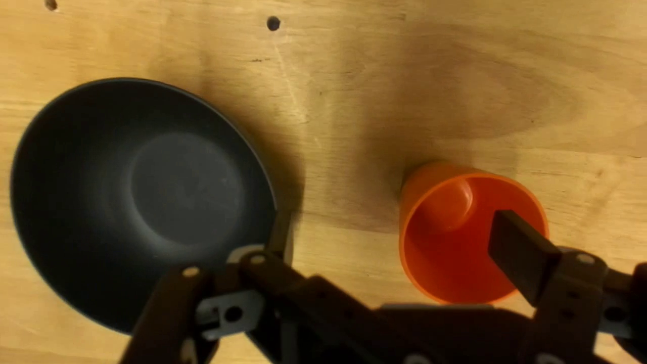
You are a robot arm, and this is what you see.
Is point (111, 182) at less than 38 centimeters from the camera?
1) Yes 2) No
1
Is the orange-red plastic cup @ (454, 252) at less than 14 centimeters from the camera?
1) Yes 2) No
2
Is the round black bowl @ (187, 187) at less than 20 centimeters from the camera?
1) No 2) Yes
1
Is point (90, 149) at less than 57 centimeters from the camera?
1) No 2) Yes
2
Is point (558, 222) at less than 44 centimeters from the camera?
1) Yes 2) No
1
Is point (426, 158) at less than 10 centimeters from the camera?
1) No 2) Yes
1
